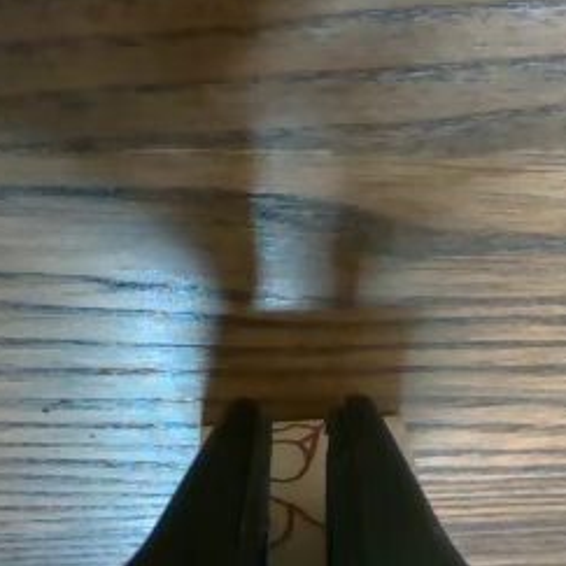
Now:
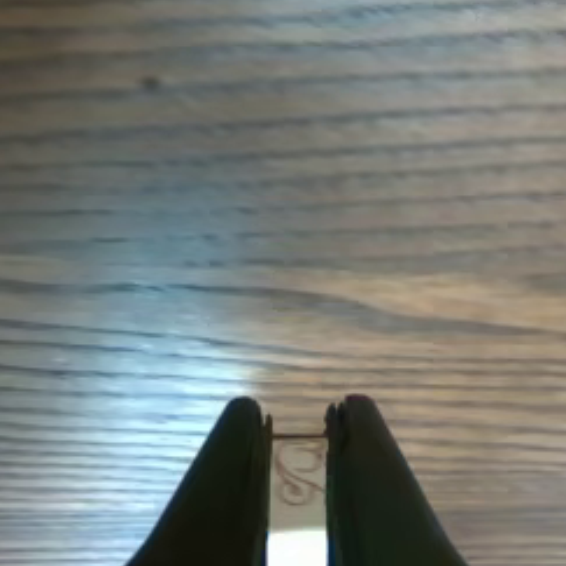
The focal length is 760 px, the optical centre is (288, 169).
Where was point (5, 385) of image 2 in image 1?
out of view
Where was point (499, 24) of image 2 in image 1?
out of view
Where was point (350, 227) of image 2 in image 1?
[331, 65]
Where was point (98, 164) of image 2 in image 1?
out of view
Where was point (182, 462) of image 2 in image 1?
[94, 466]
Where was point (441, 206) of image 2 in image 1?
[505, 16]
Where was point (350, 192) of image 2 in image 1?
out of view
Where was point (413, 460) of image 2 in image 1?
[464, 454]
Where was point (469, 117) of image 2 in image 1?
out of view
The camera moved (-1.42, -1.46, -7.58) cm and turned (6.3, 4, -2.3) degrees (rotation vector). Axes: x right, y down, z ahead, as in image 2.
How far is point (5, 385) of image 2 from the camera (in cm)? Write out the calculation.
In image 1: out of view, so can't triangulate
Depth ≈ 16.9 cm
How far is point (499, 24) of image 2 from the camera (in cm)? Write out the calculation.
In image 1: out of view, so can't triangulate
Depth ≈ 14.7 cm
